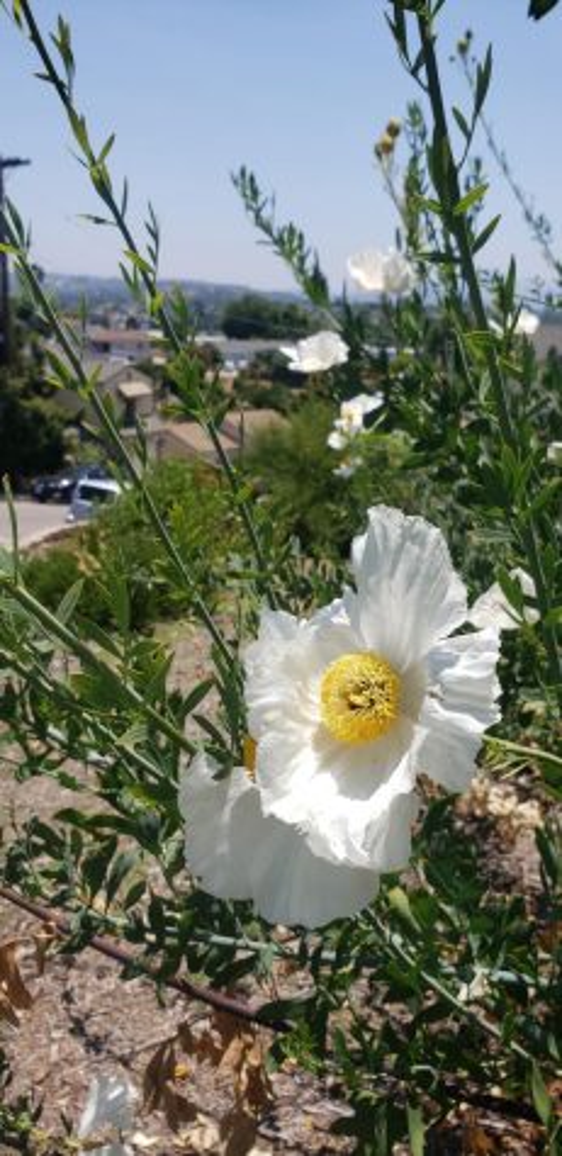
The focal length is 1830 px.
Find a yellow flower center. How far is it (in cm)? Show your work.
Pixel: (358, 697)
Endpoints: (353, 741), (366, 651)
Size in pixels = sqrt((366 - 353)^2 + (741 - 651)^2) = 91 px
Physical size: about 3.0 cm
Distance from the camera = focal length * physical size / size in pixels = 1830 * 3.0 / 91 = 60.3 cm
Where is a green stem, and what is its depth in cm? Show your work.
Pixel: (446, 991)
Endpoints: (371, 921), (531, 1062)
Size in pixels = sqrt((531 - 371)^2 + (1062 - 921)^2) = 213 px
Physical size: about 9.4 cm
Distance from the camera = focal length * physical size / size in pixels = 1830 * 9.4 / 213 = 80.8 cm
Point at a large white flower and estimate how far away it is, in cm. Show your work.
Pixel: (373, 697)
Endpoints: (319, 853), (426, 526)
Size in pixels = sqrt((426 - 319)^2 + (853 - 526)^2) = 344 px
Physical size: about 11.2 cm
Distance from the camera = focal length * physical size / size in pixels = 1830 * 11.2 / 344 = 59.6 cm
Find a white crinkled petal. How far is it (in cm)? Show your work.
Pixel: (263, 855)
Endpoints: (183, 797), (346, 916)
Size in pixels = sqrt((346 - 183)^2 + (916 - 797)^2) = 202 px
Physical size: about 6.6 cm
Distance from the camera = focal length * physical size / size in pixels = 1830 * 6.6 / 202 = 59.8 cm
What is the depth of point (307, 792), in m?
0.588
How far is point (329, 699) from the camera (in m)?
0.605
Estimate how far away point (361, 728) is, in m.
0.598
